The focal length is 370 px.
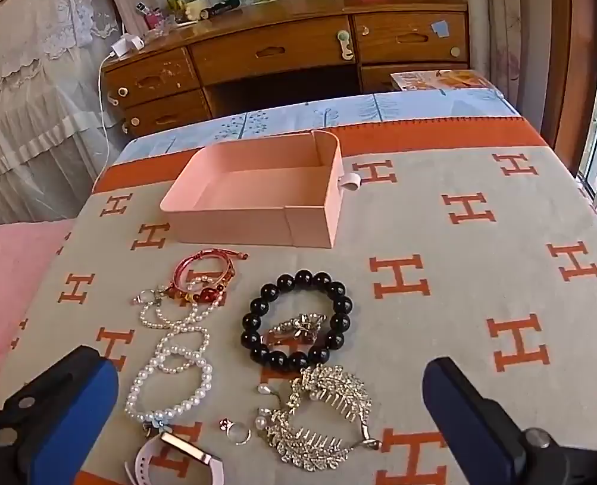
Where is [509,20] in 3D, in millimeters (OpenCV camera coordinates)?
(593, -609, 738)

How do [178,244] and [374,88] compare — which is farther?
[374,88]

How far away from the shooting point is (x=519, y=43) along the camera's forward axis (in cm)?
77.0

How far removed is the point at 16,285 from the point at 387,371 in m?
0.750

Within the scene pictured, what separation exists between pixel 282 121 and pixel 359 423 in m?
0.447

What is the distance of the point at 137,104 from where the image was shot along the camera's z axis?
112.4 cm

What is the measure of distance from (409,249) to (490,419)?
0.251 m

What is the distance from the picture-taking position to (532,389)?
203mm

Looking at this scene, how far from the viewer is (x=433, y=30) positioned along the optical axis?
0.853 m

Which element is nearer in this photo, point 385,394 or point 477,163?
point 385,394

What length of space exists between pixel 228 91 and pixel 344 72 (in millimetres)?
417

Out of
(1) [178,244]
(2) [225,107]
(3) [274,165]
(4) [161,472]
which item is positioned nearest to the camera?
(4) [161,472]

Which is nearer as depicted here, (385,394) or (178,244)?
(385,394)

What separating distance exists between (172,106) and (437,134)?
98.1 centimetres

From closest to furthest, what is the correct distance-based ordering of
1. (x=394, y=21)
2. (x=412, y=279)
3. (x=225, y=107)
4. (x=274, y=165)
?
(x=412, y=279), (x=274, y=165), (x=394, y=21), (x=225, y=107)

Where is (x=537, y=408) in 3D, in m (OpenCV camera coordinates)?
(0.168, 0.112, 0.193)

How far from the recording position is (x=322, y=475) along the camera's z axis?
0.197 meters

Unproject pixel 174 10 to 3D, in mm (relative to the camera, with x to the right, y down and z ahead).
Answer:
(-501, -986, 1242)

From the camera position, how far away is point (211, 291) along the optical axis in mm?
310

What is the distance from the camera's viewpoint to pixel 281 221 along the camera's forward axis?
0.323m

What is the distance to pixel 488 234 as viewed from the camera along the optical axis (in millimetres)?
307

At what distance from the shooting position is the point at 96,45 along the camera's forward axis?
1.074 metres

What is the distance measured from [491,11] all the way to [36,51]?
1547 mm
